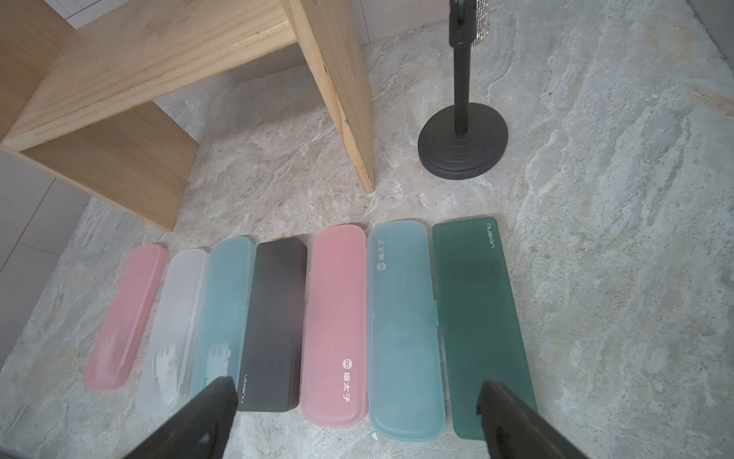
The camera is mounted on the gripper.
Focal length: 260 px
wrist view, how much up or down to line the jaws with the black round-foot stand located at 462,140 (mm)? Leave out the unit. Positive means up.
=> 49
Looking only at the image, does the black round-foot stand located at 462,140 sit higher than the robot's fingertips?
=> yes
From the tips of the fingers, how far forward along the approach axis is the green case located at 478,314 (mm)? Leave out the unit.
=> 139
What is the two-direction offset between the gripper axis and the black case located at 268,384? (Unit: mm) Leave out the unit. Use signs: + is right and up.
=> (-103, -182)
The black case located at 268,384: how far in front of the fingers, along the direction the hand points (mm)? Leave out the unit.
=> 135
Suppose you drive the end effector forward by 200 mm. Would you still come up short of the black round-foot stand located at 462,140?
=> yes
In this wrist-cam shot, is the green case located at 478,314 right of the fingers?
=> yes
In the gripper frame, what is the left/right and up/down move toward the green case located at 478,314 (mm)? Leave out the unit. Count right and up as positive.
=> (120, -87)
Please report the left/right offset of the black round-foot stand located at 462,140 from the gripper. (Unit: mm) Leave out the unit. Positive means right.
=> 136
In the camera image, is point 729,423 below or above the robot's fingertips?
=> below
